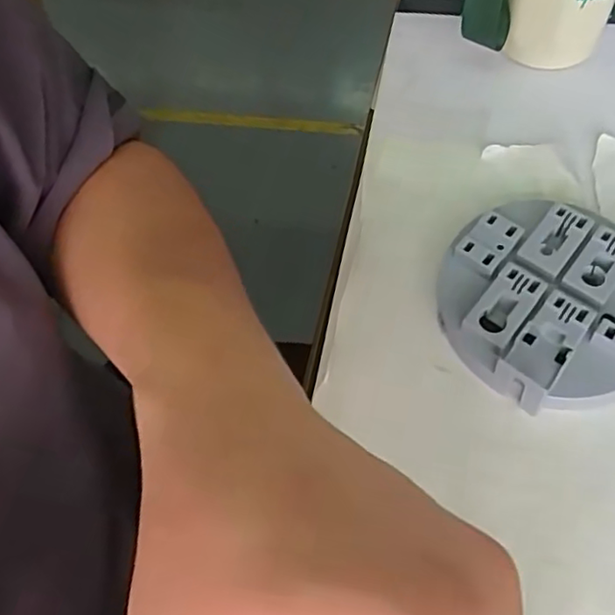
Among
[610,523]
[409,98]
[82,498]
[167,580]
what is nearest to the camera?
[167,580]

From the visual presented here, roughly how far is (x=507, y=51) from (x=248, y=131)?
3.916 feet

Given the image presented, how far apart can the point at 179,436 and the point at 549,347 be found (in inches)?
6.67

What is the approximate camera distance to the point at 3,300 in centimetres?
24.9

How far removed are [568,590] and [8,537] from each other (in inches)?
8.42

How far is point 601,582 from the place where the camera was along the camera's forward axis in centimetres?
23.0

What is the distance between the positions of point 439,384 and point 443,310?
3.4 centimetres

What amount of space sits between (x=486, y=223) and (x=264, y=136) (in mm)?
1263

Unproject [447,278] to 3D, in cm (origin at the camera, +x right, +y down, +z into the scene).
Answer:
(6.8, -1.4, 28.6)

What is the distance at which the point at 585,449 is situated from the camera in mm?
253

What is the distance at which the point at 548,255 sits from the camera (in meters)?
0.274

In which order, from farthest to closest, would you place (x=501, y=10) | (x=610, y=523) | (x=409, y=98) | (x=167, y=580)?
1. (x=409, y=98)
2. (x=501, y=10)
3. (x=610, y=523)
4. (x=167, y=580)

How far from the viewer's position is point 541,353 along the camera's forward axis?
261 mm

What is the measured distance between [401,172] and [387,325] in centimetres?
9.8

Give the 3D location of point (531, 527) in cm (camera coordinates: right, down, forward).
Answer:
(8.9, 8.5, 24.4)

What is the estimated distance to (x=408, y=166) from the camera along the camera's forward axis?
34.1cm

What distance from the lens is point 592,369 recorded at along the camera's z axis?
251 millimetres

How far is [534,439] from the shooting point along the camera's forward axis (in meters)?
0.258

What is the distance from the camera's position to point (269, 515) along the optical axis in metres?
0.138

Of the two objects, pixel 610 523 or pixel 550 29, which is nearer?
pixel 610 523

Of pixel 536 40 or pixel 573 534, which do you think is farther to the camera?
pixel 536 40

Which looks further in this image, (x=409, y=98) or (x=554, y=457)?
(x=409, y=98)

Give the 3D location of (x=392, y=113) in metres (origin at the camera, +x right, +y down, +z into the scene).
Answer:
(0.053, -0.121, 0.359)
